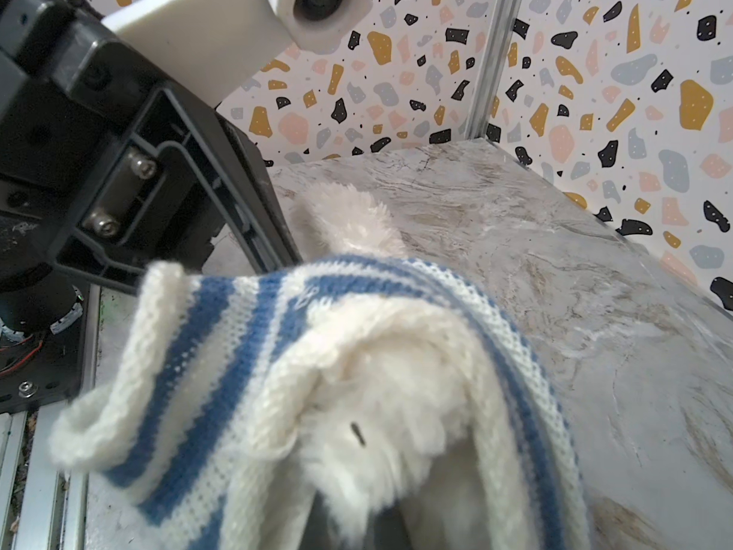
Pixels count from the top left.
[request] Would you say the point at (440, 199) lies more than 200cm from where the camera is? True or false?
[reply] False.
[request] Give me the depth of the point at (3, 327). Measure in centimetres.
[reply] 38.6cm from the camera.
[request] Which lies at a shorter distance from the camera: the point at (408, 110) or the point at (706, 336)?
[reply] Looks like the point at (706, 336).
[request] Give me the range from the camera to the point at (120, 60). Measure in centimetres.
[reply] Its depth is about 10.8cm.
